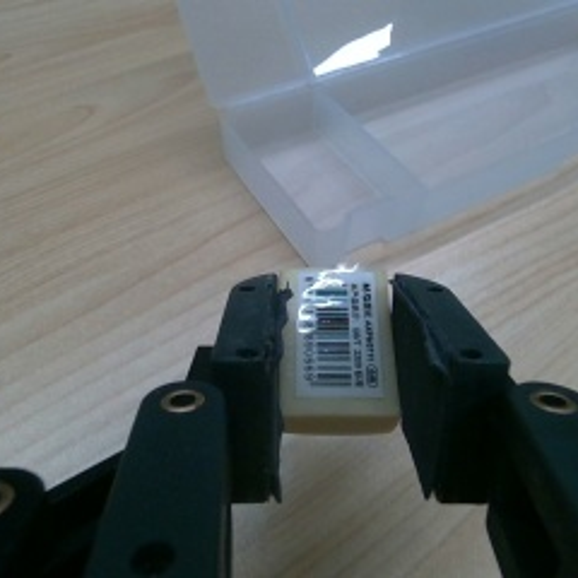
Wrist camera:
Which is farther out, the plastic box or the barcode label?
the plastic box
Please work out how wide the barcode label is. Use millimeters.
around 15 mm
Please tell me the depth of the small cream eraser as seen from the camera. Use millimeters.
around 91 mm
